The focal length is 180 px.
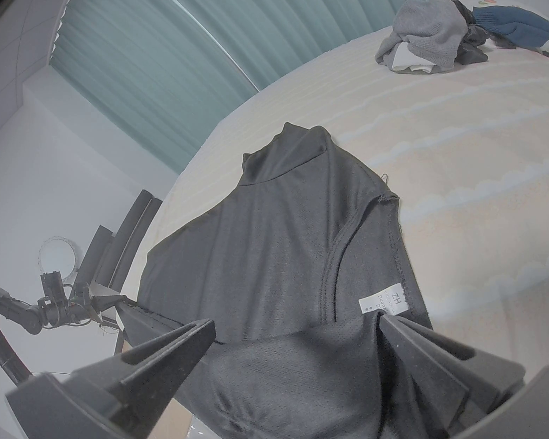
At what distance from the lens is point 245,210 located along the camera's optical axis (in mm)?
283

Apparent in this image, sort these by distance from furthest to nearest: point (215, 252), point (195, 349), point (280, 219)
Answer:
point (215, 252) → point (280, 219) → point (195, 349)

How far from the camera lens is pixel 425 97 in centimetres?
17.9

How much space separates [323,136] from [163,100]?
2104 mm

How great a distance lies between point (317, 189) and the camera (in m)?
0.211

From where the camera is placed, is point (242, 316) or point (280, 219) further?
point (280, 219)

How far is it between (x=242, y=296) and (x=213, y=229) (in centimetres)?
16.7

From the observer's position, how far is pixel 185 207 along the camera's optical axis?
56.5 centimetres

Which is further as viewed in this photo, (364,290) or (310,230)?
(310,230)

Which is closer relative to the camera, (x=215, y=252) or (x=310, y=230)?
(x=310, y=230)

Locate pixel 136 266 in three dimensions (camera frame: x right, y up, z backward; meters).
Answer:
(-0.576, -0.182, -0.642)

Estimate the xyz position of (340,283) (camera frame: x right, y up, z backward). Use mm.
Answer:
(53, -51, -135)

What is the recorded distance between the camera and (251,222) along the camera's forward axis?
0.844ft

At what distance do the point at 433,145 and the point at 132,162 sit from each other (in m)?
2.795

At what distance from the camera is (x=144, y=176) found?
6.902 feet

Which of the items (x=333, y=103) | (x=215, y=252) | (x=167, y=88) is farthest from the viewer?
(x=167, y=88)

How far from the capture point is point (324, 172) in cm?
21.8

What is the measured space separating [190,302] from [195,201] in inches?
13.39

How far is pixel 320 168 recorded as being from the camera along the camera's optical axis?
0.750 ft

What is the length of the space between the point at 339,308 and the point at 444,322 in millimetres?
75

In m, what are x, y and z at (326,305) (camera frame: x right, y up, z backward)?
(0.039, -0.067, -0.128)

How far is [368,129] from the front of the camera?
217mm

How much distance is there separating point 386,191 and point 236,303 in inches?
7.51
